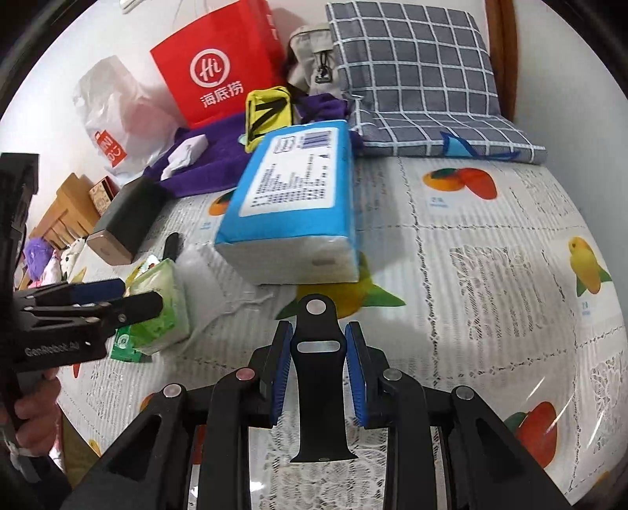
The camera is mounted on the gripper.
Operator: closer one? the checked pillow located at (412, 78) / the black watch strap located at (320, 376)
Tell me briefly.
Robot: the black watch strap
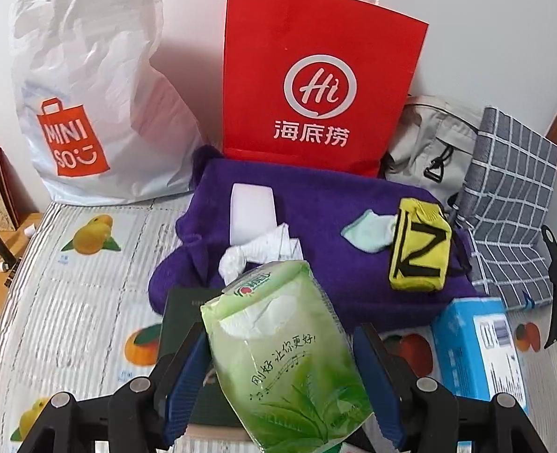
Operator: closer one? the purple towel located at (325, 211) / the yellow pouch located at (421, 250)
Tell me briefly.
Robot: the yellow pouch
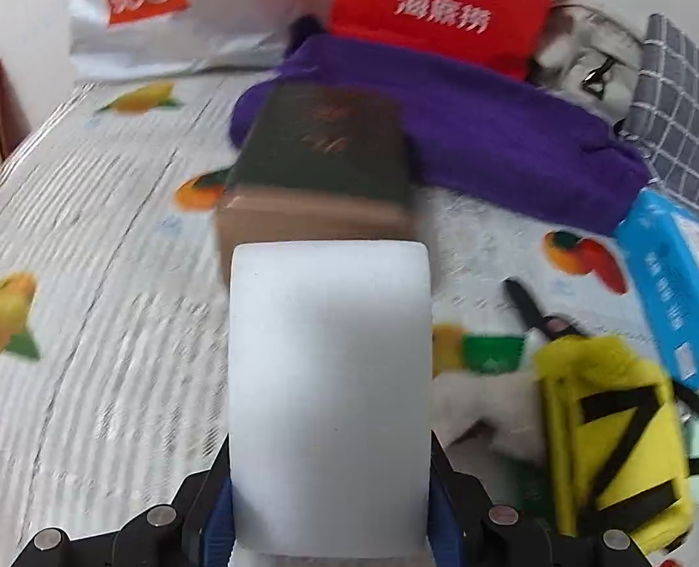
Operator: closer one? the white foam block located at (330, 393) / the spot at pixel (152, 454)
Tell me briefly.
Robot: the white foam block located at (330, 393)
